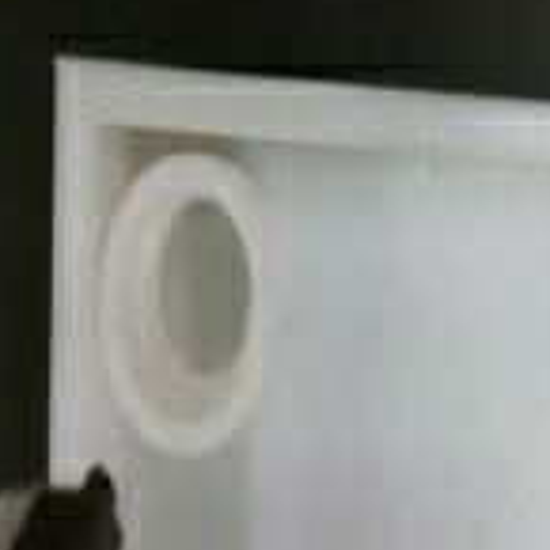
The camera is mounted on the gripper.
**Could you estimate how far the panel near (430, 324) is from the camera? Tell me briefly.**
In camera coordinates, the panel near (430, 324) has a depth of 14.2 cm.

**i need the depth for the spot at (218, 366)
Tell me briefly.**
From the lens, the spot at (218, 366) is about 14.6 cm away.

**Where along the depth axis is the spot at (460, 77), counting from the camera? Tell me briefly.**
The estimated depth of the spot at (460, 77) from the camera is 13.7 cm.

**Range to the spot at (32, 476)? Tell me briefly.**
The z-distance from the camera to the spot at (32, 476) is 15.2 cm.

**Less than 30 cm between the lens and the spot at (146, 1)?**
Yes.

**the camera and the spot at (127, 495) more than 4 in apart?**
Yes.

